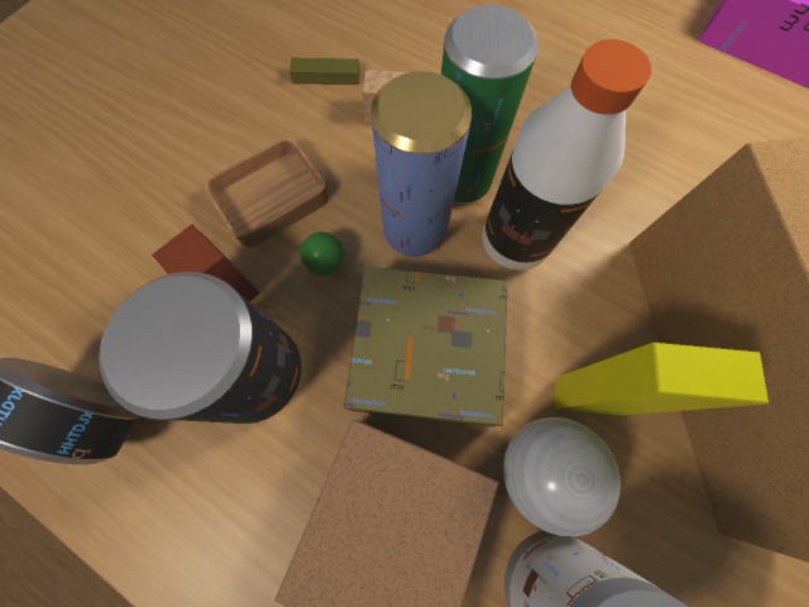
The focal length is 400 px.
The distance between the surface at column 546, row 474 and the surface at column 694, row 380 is 9.0 cm.
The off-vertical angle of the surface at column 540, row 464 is 52 deg.
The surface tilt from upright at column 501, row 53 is 90 deg.
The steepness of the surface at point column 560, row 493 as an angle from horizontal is 24 deg.
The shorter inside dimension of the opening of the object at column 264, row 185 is 6.0 cm.
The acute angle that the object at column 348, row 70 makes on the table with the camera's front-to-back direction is 89 deg.
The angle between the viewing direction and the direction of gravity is 18 deg.
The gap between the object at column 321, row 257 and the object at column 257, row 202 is 2.9 cm.
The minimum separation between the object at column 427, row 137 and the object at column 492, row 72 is 1.0 cm.
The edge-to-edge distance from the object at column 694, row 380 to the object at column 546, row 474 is 0.9 cm.
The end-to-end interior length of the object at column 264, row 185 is 7.9 cm.
